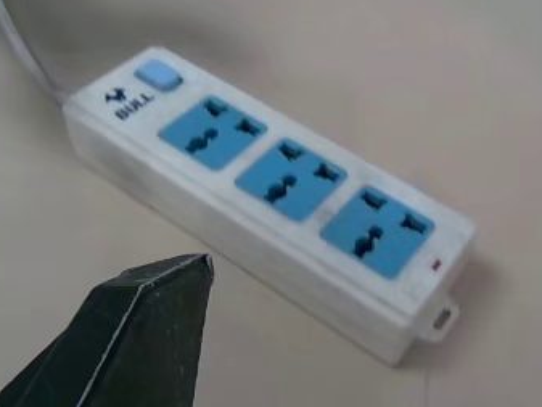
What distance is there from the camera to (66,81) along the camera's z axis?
0.327 metres

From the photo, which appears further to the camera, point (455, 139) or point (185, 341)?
point (455, 139)

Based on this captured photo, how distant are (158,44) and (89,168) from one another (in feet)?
0.267

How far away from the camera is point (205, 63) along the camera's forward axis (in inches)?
13.26

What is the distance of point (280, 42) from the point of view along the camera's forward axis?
0.349m

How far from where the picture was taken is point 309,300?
0.810ft

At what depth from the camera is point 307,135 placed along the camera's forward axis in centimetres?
26.5

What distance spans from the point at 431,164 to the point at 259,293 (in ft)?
0.339

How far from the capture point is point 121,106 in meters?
0.274

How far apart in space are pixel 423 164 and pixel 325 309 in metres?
0.094

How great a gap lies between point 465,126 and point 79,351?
278 millimetres

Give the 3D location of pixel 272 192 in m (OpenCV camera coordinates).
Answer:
(0.001, -0.004, 0.250)

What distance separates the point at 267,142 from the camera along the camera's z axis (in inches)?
10.36

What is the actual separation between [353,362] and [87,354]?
18.6 centimetres

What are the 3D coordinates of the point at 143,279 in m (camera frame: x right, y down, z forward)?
(-0.016, 0.010, 0.083)

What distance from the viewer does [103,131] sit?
0.269 m

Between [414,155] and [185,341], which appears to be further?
[414,155]

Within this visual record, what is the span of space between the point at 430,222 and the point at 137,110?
129 mm

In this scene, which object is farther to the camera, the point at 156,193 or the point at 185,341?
the point at 156,193

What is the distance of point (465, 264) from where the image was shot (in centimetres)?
23.8

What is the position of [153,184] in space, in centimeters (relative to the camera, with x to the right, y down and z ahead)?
(-4.7, -0.8, 26.8)
